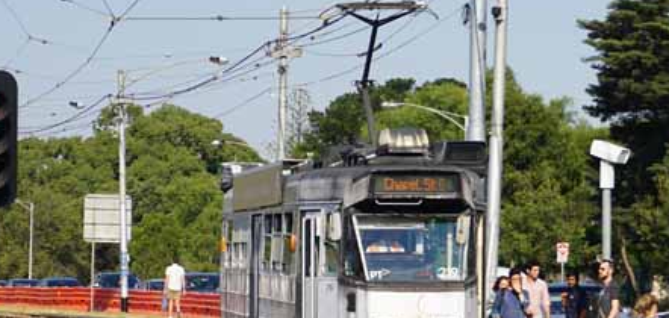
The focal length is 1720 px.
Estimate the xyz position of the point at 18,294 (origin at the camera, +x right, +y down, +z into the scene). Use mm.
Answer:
(-12742, 5472, 69563)

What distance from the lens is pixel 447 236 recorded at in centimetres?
2206

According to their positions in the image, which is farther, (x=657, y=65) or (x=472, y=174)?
(x=657, y=65)

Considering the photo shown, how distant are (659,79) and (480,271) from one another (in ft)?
181

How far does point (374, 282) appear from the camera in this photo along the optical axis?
71.0 feet

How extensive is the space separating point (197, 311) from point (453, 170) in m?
32.0

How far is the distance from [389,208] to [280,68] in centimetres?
2998

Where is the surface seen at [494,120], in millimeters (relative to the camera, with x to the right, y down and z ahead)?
(2617, -633, 28122)

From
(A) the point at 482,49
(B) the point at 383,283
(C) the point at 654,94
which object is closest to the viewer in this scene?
(B) the point at 383,283

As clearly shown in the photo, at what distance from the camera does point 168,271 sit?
5013cm

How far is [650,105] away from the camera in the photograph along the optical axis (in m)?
76.9

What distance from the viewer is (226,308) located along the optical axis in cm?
2923

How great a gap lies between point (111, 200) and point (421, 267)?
3790cm

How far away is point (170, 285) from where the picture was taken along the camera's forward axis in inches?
2007

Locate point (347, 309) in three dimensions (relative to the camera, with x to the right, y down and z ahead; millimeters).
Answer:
(163, 1907, 21734)

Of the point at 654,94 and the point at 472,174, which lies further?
the point at 654,94

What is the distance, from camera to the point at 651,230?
69.3 m

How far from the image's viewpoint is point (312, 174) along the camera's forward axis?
2305 centimetres

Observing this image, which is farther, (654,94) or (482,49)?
(654,94)

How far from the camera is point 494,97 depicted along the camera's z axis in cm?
2850

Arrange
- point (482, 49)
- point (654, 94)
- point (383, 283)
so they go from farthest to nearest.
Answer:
1. point (654, 94)
2. point (482, 49)
3. point (383, 283)

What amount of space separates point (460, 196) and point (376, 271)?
1477 millimetres

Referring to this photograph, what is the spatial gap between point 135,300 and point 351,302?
39.6 meters
